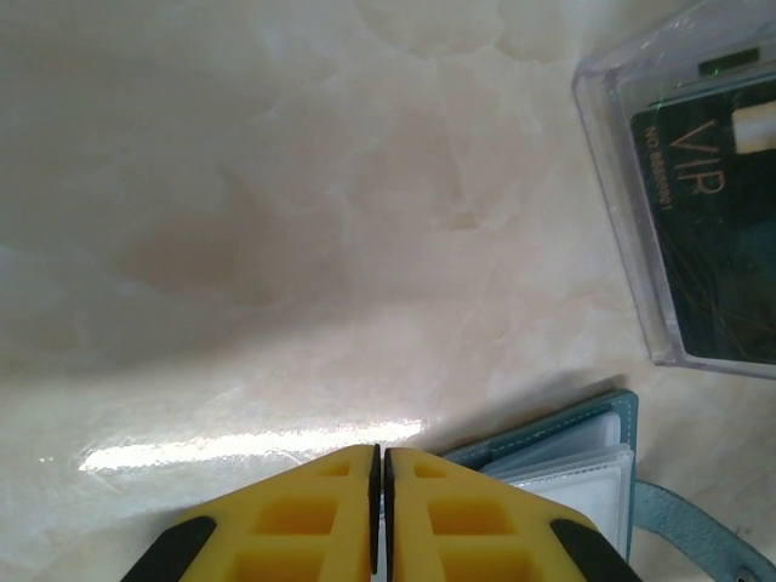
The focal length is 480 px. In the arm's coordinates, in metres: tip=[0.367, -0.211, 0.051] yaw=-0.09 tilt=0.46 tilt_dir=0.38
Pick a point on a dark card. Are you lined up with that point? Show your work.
Dark card: at (712, 193)
Going straight down, the gripper lands at: (329, 394)
Gap right in the picture ≈ 0.097 m
Gap up in the picture ≈ 0.052 m
Picture right, in the arm's axes = (cos(yaw), sin(yaw)) = (cos(-0.09), sin(-0.09)) = (0.996, -0.090)
Picture up, in the arm's axes = (-sin(yaw), cos(yaw)) = (0.090, 0.996)
Move = gap right × picture right + gap up × picture up = 0.097 × (0.996, -0.090) + 0.052 × (0.090, 0.996) = (0.101, 0.043) m
Goal = tip + move = (0.367, -0.211) + (0.101, 0.043) = (0.468, -0.168) m
Distance to move = √(0.101² + 0.043²) = 0.110 m
Lined up (within 0.02 m)? 0.110 ≥ 0.02, so no
